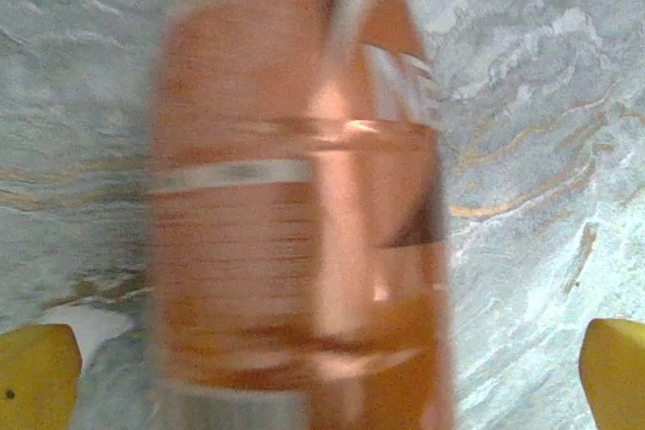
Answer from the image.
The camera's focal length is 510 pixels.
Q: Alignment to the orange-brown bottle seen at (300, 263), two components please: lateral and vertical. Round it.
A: left 0 cm, then up 2 cm
